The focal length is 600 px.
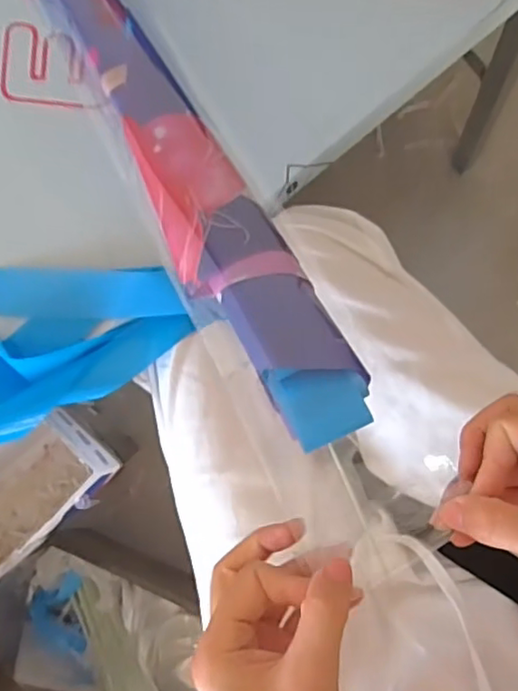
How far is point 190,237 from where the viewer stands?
384mm

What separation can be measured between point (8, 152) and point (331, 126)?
0.28m

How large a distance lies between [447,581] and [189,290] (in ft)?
0.79

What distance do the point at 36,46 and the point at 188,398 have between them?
330 millimetres

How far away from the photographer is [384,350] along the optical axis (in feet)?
1.41

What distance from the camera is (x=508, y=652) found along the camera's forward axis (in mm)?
299

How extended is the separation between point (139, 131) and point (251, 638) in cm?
32.6

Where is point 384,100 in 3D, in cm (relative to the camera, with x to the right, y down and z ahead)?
(11.7, -21.2, 55.6)

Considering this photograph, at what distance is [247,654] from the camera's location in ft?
0.81

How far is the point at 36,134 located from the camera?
58.0 cm

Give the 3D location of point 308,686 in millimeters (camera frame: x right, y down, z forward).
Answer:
(20, 140, 227)

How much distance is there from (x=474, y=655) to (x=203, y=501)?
236 mm

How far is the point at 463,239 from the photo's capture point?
1.02 metres

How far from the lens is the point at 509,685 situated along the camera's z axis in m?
0.28

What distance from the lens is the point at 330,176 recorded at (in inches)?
41.86

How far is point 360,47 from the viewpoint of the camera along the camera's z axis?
0.57m

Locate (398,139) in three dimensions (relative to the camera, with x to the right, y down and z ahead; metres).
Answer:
(0.253, -0.348, 1.071)

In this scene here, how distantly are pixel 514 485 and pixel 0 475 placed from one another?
0.51 m
